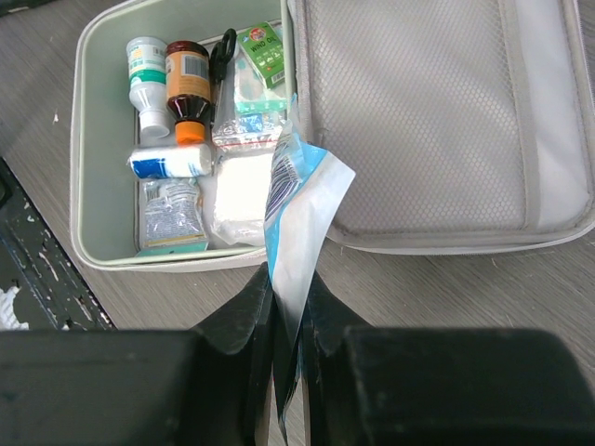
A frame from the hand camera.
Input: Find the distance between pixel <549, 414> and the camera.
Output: about 3.0 cm
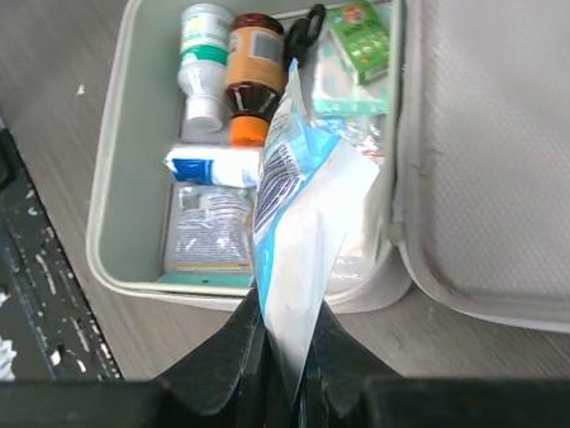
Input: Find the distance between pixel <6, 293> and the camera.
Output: about 50.3 cm
